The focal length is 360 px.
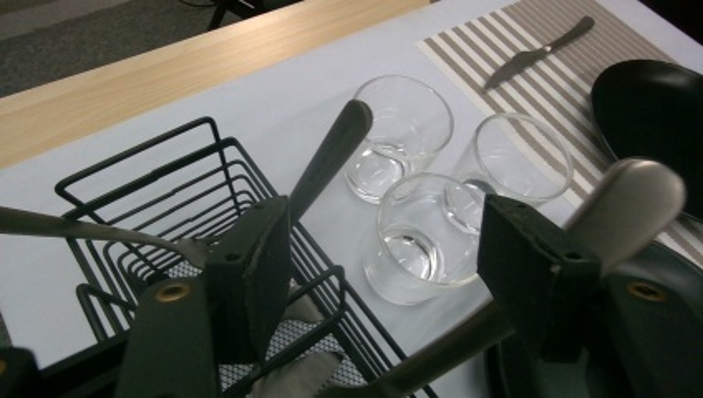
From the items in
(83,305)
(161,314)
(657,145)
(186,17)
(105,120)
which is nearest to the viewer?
(161,314)

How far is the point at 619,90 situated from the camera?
15.82 inches

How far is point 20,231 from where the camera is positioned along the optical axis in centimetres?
12.4

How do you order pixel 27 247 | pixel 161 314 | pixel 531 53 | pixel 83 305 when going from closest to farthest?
pixel 161 314, pixel 83 305, pixel 27 247, pixel 531 53

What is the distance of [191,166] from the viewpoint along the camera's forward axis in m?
0.305

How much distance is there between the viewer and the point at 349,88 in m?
0.368

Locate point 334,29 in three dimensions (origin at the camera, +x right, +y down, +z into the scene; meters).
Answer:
(-0.022, -0.206, 0.434)

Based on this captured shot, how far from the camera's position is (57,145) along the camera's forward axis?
0.319m

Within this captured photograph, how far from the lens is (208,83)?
1.220 feet

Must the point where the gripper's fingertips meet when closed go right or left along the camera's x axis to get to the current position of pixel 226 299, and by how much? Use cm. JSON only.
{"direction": "left", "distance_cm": 3.4}

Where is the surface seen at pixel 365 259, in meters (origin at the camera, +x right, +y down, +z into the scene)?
(0.011, 0.048, 0.284)

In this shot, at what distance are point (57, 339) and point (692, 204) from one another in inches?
21.37

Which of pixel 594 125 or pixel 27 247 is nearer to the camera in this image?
pixel 27 247

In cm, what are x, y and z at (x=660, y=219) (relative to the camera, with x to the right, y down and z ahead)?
(7.3, 0.5, 8.5)

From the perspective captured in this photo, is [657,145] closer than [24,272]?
No

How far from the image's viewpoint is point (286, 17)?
0.432m

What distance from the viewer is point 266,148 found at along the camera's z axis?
0.323m

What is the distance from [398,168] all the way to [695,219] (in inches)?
10.65

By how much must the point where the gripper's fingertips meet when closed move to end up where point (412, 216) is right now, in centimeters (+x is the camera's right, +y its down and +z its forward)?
(3.6, 0.6, 15.8)

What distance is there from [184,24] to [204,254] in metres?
1.349

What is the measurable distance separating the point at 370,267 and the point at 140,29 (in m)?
1.383

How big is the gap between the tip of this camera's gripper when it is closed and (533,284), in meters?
0.050

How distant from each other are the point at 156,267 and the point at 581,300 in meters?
0.241

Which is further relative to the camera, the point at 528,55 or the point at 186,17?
the point at 186,17

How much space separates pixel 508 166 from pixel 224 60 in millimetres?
309

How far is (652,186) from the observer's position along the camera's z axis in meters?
0.084

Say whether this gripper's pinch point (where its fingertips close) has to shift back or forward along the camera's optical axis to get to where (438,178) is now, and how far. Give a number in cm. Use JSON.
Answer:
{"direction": "forward", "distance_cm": 11.9}
